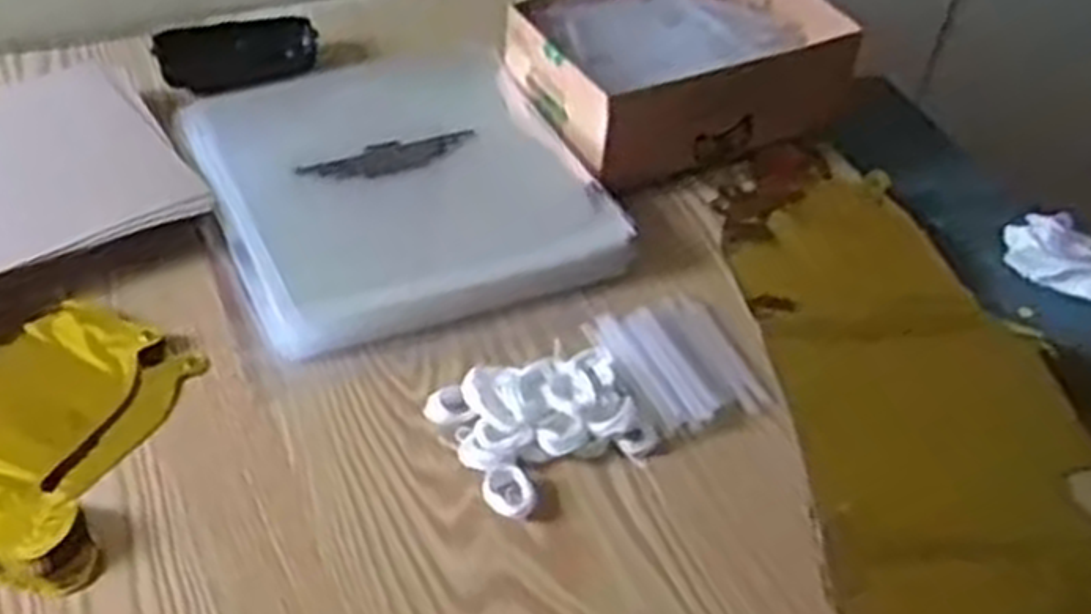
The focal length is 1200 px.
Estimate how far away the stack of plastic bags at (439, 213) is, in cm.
72.2
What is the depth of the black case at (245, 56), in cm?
82.1
